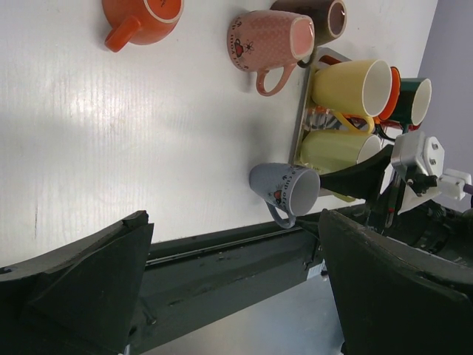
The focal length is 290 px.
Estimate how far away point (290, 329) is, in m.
0.672
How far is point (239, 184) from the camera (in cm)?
42.8
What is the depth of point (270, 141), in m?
0.448
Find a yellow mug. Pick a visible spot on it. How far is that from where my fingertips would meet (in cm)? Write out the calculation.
Where the fingertips would meet: pixel (235, 215), depth ~ 14.9 cm
Yellow mug: pixel (353, 88), depth ~ 41.1 cm
Forward = object depth - fingertip depth = 41.1 - 14.9 = 26.2 cm
Right of the fingertips ~ 16.6 cm
Down from the fingertips ~ -15.1 cm
Distance = sqrt(forward**2 + right**2 + down**2) = sqrt(26.2**2 + 16.6**2 + (-15.1)**2) = 34.5 cm
